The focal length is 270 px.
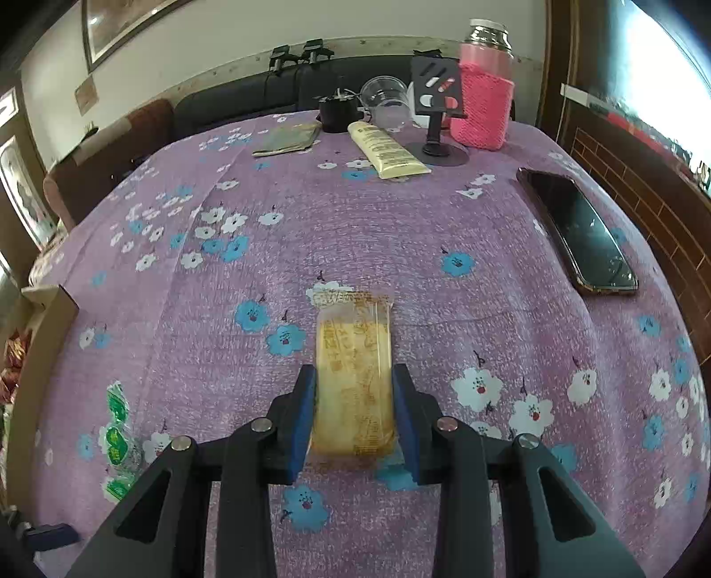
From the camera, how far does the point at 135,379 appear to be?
13.2 centimetres

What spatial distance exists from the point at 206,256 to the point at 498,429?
0.748ft

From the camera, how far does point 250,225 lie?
21.4 centimetres

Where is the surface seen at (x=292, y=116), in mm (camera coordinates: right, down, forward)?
(-121, -357, 434)

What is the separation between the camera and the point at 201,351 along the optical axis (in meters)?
0.14

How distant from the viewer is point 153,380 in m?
0.13

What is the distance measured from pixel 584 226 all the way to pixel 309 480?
10.71 inches

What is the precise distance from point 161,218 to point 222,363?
0.23 metres

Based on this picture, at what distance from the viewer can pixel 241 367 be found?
13.7 cm

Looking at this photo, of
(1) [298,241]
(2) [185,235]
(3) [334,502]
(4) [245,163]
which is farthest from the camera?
(4) [245,163]

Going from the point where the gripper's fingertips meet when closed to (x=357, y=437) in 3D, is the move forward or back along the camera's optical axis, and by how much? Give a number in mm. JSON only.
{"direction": "back", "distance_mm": 27}

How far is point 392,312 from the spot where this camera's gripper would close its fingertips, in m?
0.04

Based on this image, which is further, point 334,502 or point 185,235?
point 185,235

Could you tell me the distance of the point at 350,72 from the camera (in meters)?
0.95

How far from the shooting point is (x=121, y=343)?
0.493 ft

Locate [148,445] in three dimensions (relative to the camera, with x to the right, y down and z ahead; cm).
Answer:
(-11.8, 8.3, 10.6)

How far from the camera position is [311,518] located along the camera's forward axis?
0.09 metres

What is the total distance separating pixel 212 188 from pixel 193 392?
250 mm

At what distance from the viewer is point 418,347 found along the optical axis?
0.14m

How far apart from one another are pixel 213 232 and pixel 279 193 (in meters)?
0.07

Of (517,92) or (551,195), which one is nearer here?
(551,195)

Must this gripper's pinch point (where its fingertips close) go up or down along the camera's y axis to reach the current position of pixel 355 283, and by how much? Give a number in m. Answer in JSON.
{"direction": "up", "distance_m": 0.047}

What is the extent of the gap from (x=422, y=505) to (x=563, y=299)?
0.15m

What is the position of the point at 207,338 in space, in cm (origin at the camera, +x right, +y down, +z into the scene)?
(-9.0, 2.3, 14.9)

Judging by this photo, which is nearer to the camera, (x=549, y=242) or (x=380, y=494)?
(x=380, y=494)

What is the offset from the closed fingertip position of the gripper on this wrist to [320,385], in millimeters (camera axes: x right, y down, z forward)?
(-16, 1, -12)

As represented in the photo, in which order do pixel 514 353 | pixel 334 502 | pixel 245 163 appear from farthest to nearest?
pixel 245 163 → pixel 514 353 → pixel 334 502
